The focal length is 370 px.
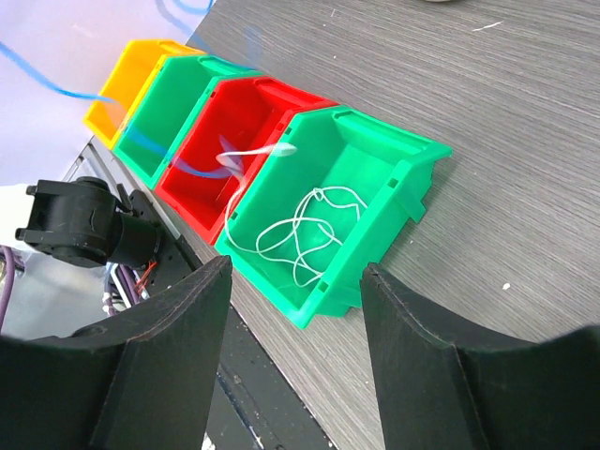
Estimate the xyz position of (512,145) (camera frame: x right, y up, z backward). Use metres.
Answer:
(0.172, 0.064, -0.296)

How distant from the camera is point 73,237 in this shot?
359mm

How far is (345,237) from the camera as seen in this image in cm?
34.7

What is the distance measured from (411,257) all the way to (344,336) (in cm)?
9.1

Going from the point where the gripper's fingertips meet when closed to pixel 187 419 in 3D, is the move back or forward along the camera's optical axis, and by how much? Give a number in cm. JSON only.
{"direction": "back", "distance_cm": 5.5}

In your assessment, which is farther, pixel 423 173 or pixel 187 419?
pixel 423 173

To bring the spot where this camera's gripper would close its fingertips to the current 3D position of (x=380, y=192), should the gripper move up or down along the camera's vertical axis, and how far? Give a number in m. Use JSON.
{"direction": "up", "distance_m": 0.041}

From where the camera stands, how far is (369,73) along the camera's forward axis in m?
0.388

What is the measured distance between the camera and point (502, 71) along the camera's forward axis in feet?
1.040

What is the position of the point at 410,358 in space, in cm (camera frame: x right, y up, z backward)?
(2.5, -3.1, -8.4)

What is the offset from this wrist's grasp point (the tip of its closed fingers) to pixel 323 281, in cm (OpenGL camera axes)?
(1.9, -2.3, -11.4)

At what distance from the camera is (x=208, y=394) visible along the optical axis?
0.117m

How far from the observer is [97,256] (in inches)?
15.45

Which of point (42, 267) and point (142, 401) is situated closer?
point (142, 401)

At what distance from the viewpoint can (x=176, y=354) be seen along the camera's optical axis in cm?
8.6

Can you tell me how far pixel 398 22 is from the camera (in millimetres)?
387

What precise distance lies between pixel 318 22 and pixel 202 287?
0.435 m

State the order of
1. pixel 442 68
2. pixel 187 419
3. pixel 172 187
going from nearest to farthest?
pixel 187 419 → pixel 442 68 → pixel 172 187

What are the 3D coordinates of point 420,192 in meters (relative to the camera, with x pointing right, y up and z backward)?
(0.100, 0.027, -0.308)

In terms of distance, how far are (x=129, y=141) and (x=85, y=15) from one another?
0.250 m

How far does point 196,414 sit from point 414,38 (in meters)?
0.390

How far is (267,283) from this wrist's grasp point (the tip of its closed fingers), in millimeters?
141

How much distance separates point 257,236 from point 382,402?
24.7 centimetres

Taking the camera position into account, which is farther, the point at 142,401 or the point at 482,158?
the point at 482,158

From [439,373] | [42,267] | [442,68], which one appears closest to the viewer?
[439,373]

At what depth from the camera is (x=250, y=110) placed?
0.421 m

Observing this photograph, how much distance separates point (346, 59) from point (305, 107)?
11.8 cm
